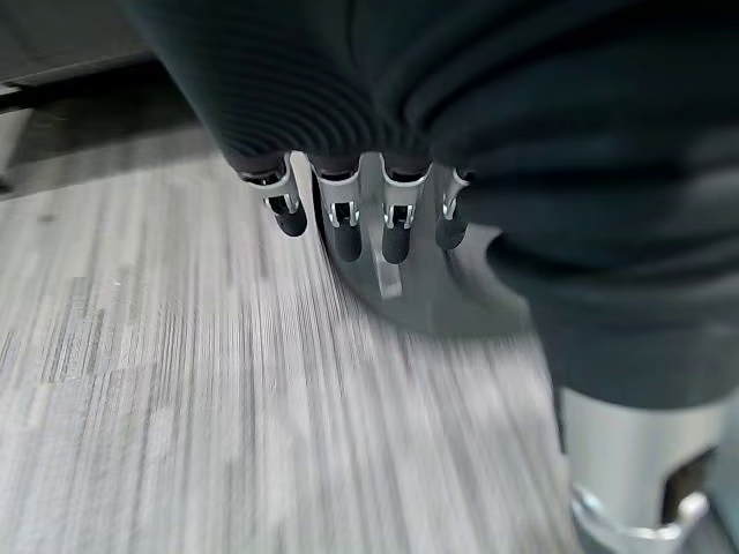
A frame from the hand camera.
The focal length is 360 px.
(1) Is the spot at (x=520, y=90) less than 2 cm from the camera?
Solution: no
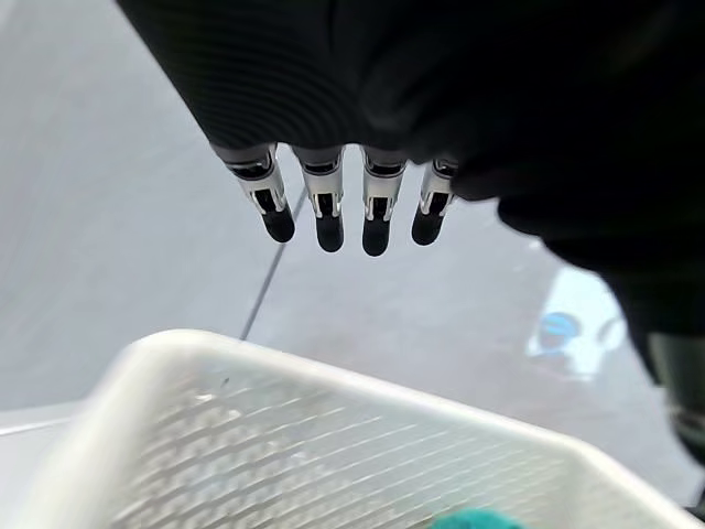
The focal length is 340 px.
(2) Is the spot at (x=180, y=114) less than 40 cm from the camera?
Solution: no
